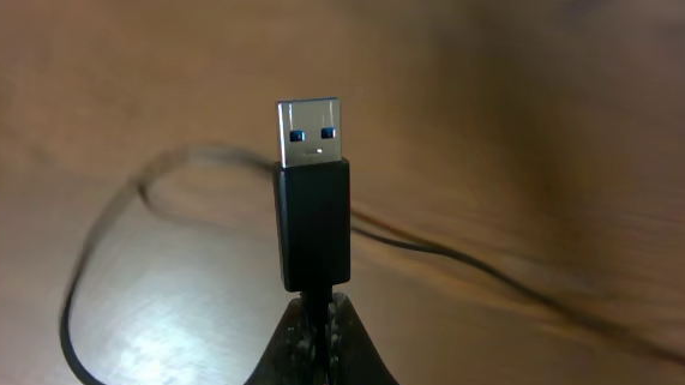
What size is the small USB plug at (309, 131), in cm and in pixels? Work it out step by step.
Actual size ~ 1.4 cm
Edge pixels: (308, 100), (311, 163)
Size in pixels = sqrt((311 - 308)**2 + (163 - 100)**2) = 63 px
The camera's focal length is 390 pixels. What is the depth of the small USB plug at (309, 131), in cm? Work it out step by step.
Depth = focal length * actual size / size in pixels = 390 * 1.4 / 63 = 8.7 cm
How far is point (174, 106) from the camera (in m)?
0.307
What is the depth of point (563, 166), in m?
0.324
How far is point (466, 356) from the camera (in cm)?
31.8
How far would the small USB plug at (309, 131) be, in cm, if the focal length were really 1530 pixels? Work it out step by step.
Depth = focal length * actual size / size in pixels = 1530 * 1.4 / 63 = 34.0 cm
